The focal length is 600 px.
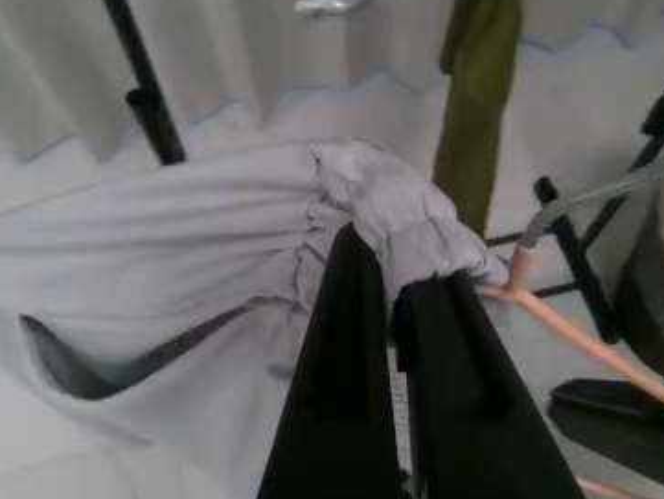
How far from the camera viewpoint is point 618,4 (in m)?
1.552

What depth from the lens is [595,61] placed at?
1601 millimetres

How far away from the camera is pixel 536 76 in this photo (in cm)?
158.4

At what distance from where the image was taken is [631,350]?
4.002 feet

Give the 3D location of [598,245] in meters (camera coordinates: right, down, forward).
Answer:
(0.593, -0.008, 1.324)

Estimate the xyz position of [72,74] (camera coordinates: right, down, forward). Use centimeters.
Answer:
(-57.3, -38.7, 131.5)

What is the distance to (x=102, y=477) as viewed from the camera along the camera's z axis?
3.791ft

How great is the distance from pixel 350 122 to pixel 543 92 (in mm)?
517

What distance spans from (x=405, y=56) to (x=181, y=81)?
54.8 centimetres

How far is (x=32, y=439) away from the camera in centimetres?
119.1

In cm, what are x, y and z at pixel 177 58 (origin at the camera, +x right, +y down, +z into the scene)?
(-34.9, -43.3, 134.9)

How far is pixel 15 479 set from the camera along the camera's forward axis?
1156mm

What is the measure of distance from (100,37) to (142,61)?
32.70 inches

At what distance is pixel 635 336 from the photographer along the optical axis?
1.189 meters

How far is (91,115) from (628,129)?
132.4cm

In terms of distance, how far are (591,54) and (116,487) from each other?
156.5 cm

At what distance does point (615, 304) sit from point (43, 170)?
1358 millimetres

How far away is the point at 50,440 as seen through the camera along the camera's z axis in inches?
46.82
